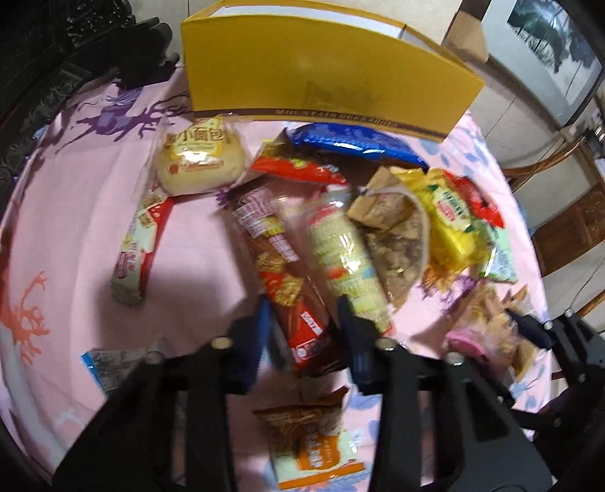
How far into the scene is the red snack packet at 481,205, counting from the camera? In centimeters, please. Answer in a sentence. The red snack packet at 481,205 lies at roughly 17.9 centimetres from the camera.
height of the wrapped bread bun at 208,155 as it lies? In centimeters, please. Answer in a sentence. The wrapped bread bun at 208,155 stands 4.6 centimetres high.
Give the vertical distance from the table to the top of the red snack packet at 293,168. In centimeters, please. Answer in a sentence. The top of the red snack packet at 293,168 is 3.0 centimetres above the table.
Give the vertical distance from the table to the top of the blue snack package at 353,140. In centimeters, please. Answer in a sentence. The top of the blue snack package at 353,140 is 5.1 centimetres above the table.
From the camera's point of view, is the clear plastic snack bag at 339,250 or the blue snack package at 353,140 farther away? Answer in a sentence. Between the blue snack package at 353,140 and the clear plastic snack bag at 339,250, the one lying at greater depth is the blue snack package.
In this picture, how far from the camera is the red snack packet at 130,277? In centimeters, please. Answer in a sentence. The distance from the camera to the red snack packet at 130,277 is 12.4 centimetres.
